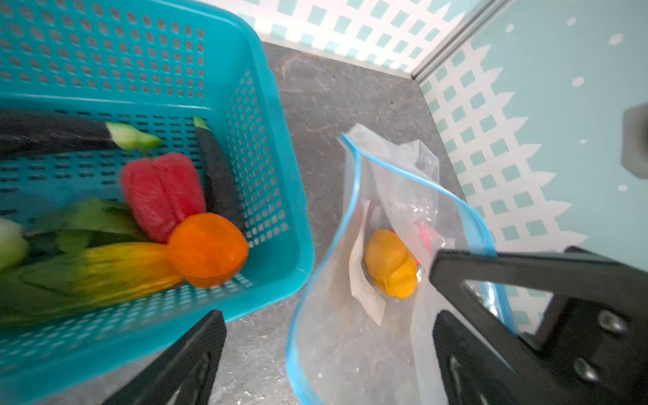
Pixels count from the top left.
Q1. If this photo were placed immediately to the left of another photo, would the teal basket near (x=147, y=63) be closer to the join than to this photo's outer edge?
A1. no

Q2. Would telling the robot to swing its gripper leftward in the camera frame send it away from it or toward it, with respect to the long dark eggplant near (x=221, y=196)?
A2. toward it

